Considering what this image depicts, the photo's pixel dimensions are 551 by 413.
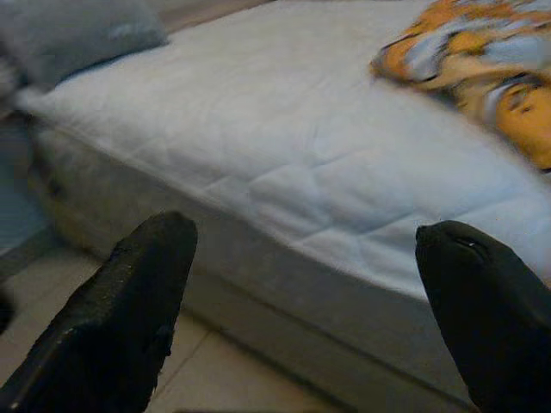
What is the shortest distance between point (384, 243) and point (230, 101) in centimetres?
39.3

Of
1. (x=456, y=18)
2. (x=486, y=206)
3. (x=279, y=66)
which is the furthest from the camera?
(x=456, y=18)

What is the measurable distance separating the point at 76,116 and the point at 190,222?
81.0 cm

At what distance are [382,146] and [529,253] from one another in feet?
0.713

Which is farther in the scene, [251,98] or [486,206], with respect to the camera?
[251,98]

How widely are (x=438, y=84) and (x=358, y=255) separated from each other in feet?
0.996

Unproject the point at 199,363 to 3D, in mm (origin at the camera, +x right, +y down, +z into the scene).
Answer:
(-205, 393, 880)

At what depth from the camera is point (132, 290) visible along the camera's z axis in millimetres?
64

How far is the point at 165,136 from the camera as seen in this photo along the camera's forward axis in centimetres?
62.6

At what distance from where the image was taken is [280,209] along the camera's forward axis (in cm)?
51.2

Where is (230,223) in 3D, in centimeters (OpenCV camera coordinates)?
(-8.4, 2.7, 58.4)

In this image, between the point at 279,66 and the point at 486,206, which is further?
the point at 279,66

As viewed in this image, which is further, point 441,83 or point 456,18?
point 456,18

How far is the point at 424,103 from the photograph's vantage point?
57.0 cm

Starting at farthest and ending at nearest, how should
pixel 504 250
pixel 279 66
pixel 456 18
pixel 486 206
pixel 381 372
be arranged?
pixel 456 18 → pixel 279 66 → pixel 381 372 → pixel 486 206 → pixel 504 250

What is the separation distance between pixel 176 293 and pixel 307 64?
0.792 m

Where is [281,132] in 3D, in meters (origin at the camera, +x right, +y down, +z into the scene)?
(0.002, -0.117, 0.554)

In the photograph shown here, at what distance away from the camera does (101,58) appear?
90.9 cm

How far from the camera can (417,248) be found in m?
0.103

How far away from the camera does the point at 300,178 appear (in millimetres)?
501

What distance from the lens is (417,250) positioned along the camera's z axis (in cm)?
10.4

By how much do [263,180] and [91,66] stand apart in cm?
69.0

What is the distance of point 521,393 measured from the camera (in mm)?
62
